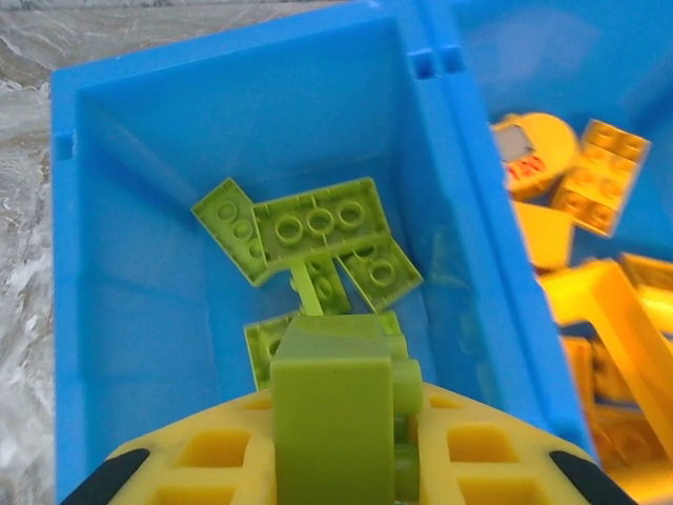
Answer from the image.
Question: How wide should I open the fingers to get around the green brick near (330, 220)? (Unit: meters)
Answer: 0.035

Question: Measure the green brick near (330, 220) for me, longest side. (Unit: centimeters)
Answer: 6.2

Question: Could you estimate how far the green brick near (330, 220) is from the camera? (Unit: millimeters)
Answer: 206

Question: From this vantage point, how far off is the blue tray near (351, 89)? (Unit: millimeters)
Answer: 193

